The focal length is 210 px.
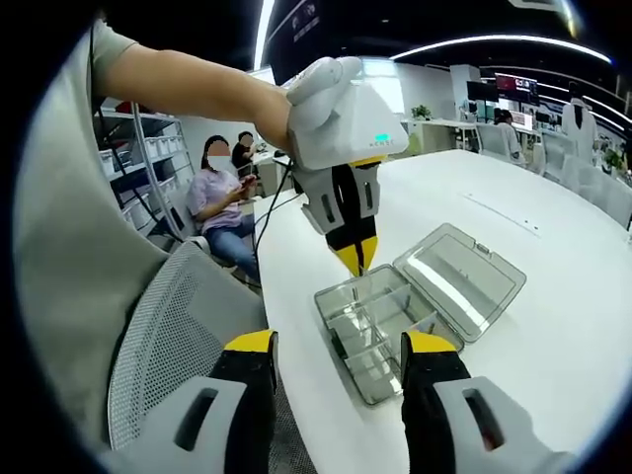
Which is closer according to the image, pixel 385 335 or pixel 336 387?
pixel 336 387

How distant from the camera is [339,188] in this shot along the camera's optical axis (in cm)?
19.5

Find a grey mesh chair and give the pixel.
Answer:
(169, 336)

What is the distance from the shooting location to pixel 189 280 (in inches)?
8.86

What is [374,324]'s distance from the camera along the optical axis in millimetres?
262

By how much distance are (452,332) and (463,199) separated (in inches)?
18.09

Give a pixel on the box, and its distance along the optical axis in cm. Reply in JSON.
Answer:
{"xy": [370, 326], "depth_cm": 26.1}

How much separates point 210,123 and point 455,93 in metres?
5.858

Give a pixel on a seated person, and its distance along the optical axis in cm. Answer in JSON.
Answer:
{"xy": [221, 197], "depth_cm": 122.5}

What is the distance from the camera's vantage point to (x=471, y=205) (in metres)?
0.470

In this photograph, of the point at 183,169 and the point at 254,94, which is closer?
the point at 254,94

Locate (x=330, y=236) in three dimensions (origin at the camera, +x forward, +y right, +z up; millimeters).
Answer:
(199, -2, 4)

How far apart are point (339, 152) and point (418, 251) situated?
0.764ft

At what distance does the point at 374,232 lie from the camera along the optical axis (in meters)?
0.214

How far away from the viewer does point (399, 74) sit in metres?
3.581

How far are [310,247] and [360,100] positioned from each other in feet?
1.200

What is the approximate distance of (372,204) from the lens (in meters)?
0.203

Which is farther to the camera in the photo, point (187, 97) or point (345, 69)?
point (187, 97)

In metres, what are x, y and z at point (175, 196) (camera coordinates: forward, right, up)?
(1.347, -1.314, 0.373)

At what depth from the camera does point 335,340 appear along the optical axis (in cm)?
21.3
